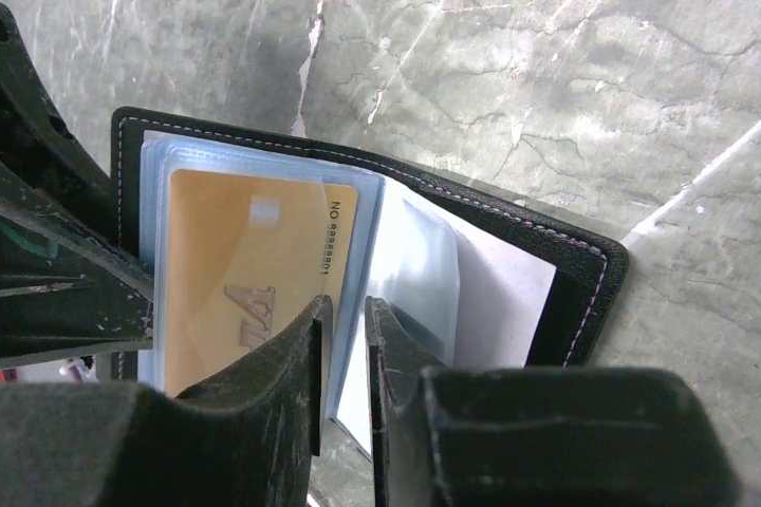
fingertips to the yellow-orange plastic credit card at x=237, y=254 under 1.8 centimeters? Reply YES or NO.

NO

